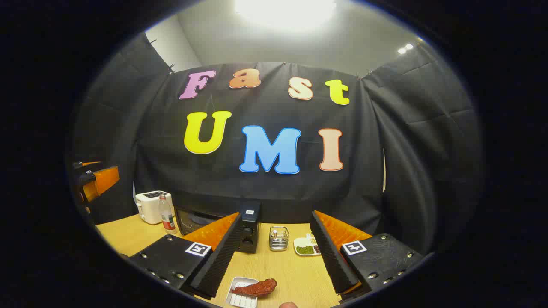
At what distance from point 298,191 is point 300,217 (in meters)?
0.184

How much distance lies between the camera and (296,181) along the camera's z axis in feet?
2.519

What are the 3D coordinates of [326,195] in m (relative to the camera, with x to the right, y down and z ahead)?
(0.302, 0.262, 0.759)

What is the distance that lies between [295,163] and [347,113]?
57.8 centimetres

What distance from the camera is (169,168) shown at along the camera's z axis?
728 mm

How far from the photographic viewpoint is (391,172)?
66.0 cm

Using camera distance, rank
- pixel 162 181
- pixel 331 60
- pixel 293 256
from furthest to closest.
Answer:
pixel 331 60 → pixel 162 181 → pixel 293 256

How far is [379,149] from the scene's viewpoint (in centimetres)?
78.8

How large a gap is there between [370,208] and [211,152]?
3.652ft

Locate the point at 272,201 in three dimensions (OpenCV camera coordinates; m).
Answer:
(-0.018, 0.285, 0.742)

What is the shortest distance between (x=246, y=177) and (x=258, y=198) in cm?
15.1

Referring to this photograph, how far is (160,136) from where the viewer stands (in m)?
0.738

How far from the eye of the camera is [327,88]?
2.914ft

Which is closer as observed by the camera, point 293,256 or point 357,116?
point 293,256

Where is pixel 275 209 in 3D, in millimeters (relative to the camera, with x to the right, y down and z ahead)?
(-3, 341, 735)

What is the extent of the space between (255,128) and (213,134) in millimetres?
263

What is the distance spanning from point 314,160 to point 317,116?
324 mm

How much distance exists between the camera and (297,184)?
0.765 metres

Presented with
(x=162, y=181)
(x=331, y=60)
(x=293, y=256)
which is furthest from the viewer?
(x=331, y=60)

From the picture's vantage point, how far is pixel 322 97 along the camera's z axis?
2.851 feet

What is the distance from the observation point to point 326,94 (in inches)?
34.49

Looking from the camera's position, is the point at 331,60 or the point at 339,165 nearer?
the point at 339,165
